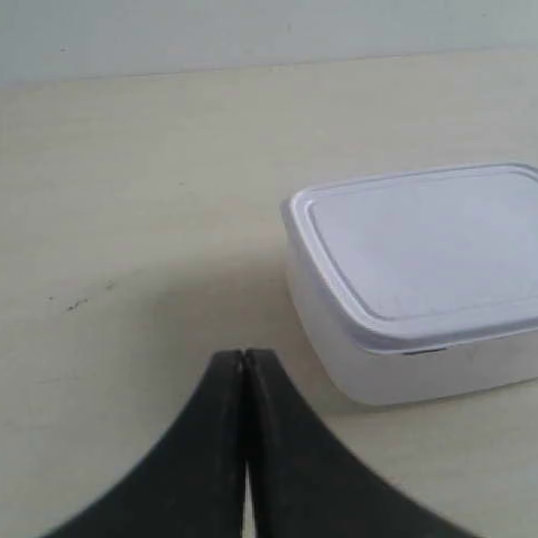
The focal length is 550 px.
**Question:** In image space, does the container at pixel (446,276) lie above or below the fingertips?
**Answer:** In the photo, the container at pixel (446,276) is above the fingertips.

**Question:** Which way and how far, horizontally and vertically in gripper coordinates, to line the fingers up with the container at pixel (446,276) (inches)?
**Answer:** It's 4.2 in right and 1.8 in down in the gripper's frame.

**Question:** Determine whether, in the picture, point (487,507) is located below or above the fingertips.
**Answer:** Point (487,507) appears below the fingertips in the picture.

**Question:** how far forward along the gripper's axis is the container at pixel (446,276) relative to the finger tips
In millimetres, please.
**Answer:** 164 mm forward.

